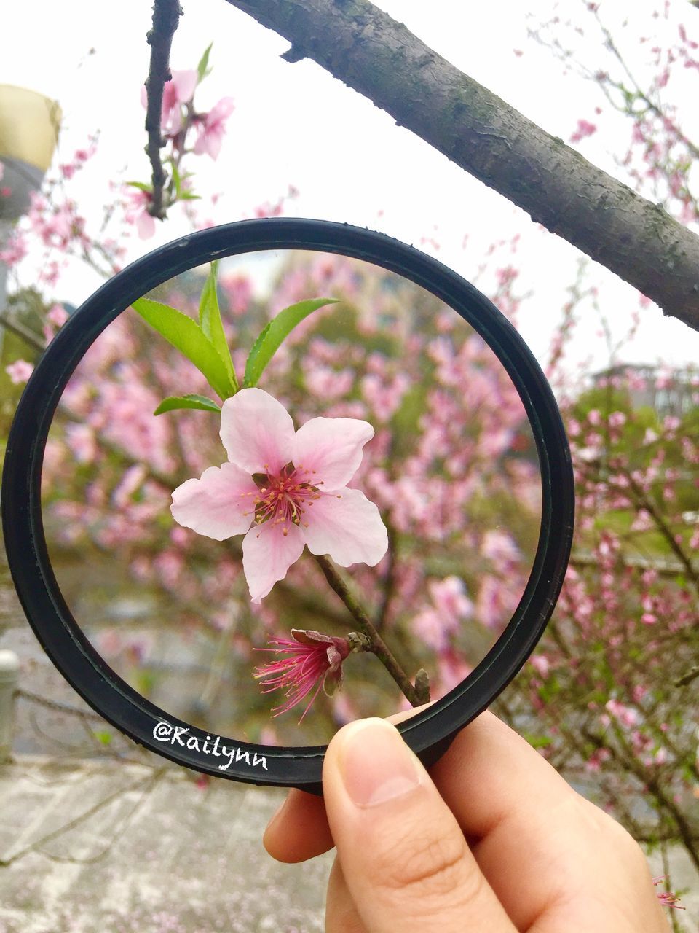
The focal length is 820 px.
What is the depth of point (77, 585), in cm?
13.4
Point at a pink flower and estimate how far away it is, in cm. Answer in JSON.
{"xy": [285, 492], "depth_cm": 13.2}
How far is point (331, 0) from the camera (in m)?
0.138
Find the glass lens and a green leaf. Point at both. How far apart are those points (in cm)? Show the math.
Glass lens: pixel (292, 497), depth: about 13.1 cm
Green leaf: pixel (215, 321), depth: about 13.1 cm
Difference in the image plane: about 3.1 cm
Depth difference = 13.1 - 13.1 = 0.0 cm
Straight-line distance = sqrt(difference in the image plane^2 + depth difference^2) = sqrt(3.1^2 + 0.0^2) = 3.1 cm
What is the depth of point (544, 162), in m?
0.138
